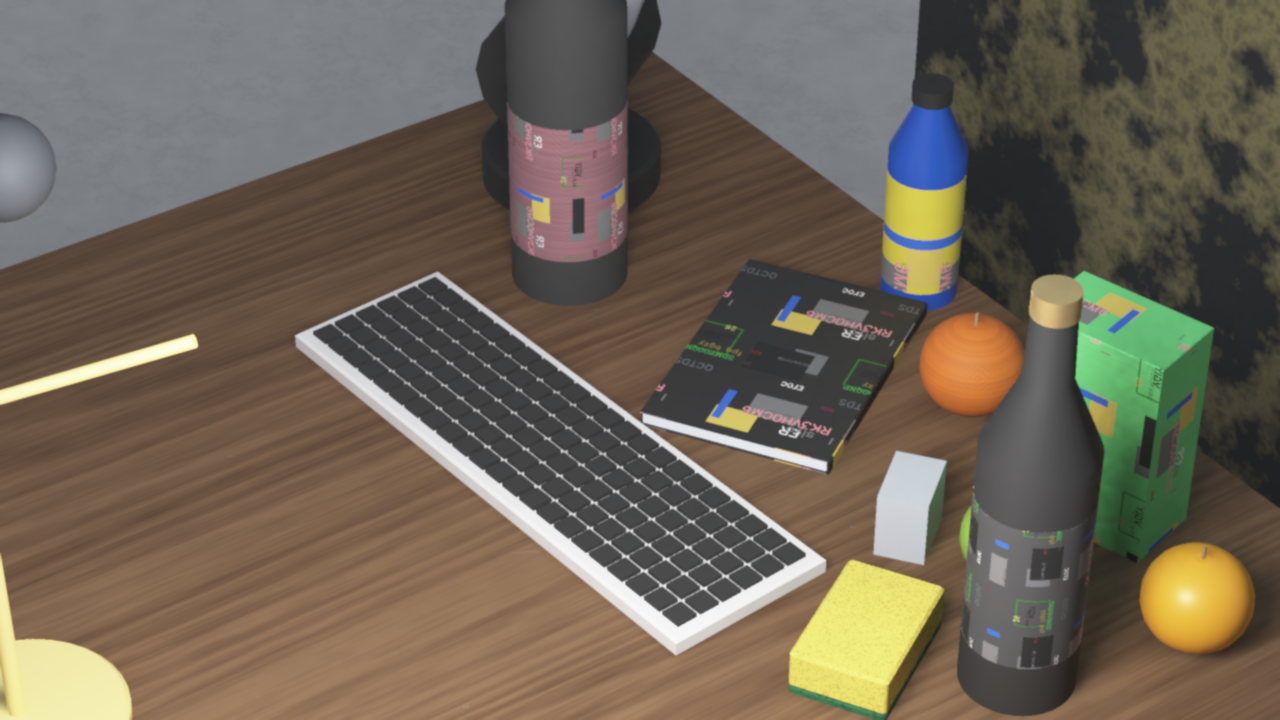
Q: distance between the sponge at (866, 640) and the keyboard at (562, 461)? In feet, please. Roughly is fine. -> 1
Work out how far the bottle at (925, 198) is from the camera's viewpoint. In feet, please. Roughly is fine. -> 7
I want to know how far the keyboard at (562, 461) is from the camera. In feet, please. Roughly is fine. -> 7
Okay, how far behind the book at (785, 366) does the spot at (74, 231) sit? In feet, please. Roughly is fine. -> 5
